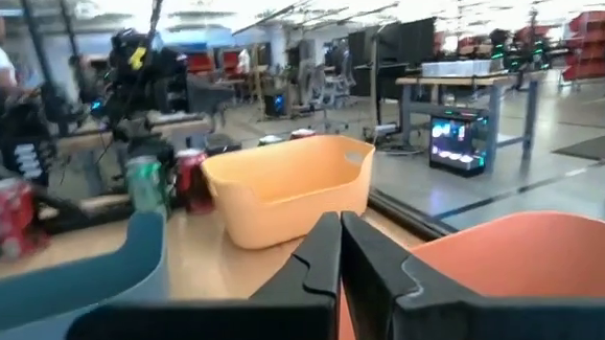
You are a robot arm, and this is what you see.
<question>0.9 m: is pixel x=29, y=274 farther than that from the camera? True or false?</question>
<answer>False</answer>
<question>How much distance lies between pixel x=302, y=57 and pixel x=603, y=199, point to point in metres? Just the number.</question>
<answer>4.02</answer>
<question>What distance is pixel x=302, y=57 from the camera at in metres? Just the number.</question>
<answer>5.16</answer>
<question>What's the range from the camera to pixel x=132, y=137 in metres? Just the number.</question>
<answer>0.66</answer>
